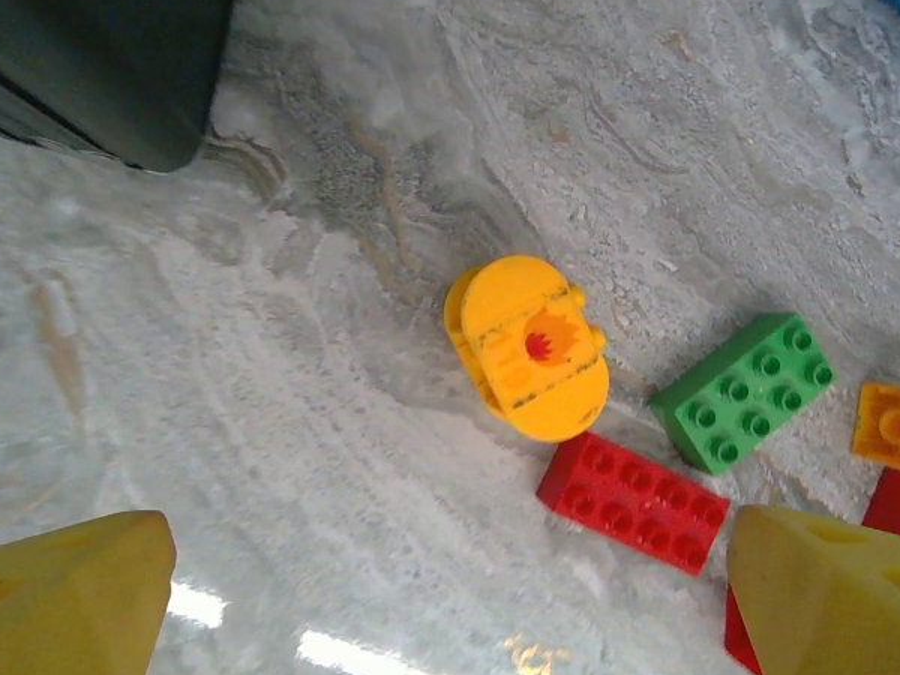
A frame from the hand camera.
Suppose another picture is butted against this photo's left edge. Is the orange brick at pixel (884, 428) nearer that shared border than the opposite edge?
no
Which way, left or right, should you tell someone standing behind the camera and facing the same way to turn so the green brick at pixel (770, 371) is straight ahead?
right
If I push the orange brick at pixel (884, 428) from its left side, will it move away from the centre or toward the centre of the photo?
away from the centre
